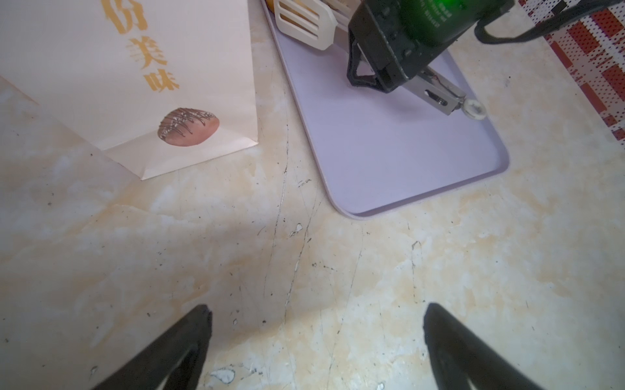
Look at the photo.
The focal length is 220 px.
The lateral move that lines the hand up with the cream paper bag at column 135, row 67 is 9.6 cm to the left.
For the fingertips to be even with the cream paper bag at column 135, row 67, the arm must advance 7.3 cm.
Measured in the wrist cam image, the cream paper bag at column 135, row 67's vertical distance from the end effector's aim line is 9.1 cm up.
